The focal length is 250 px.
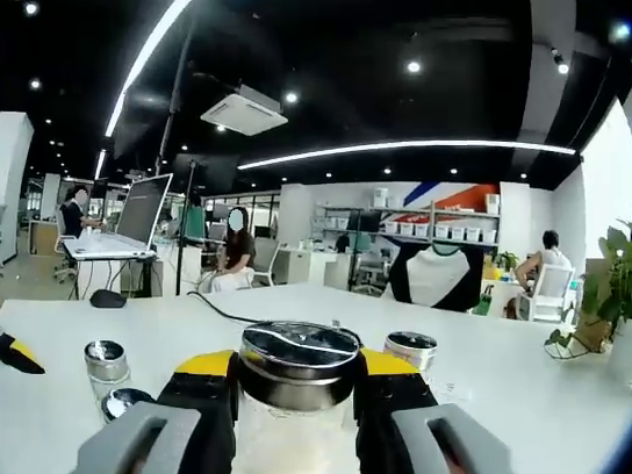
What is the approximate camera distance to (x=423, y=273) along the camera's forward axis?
3.291 feet

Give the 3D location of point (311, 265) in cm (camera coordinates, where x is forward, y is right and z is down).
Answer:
(342.3, -5.6, 39.8)

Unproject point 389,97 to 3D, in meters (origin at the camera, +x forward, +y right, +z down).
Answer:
(2.793, 1.014, -1.861)

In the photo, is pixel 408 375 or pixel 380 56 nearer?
pixel 408 375

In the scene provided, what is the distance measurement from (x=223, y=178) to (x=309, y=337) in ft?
6.440

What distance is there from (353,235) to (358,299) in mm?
3138

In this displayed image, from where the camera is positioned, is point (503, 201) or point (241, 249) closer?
point (241, 249)

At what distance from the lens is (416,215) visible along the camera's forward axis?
15.664 feet

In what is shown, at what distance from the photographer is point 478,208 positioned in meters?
4.088

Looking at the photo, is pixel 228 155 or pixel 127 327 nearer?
pixel 127 327

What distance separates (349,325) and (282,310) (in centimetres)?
19.1

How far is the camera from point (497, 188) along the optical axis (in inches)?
153.10

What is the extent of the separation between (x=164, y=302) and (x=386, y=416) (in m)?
0.652

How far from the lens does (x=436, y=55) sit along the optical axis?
1792 mm

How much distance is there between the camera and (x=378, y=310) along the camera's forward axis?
77.9 cm

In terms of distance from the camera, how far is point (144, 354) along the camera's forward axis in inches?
11.05

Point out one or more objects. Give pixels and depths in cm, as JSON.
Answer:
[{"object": "white table", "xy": [486, 371], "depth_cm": 33.1}, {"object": "seasoning bottle", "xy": [295, 429], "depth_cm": 8.0}]

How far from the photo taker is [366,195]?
5472 mm
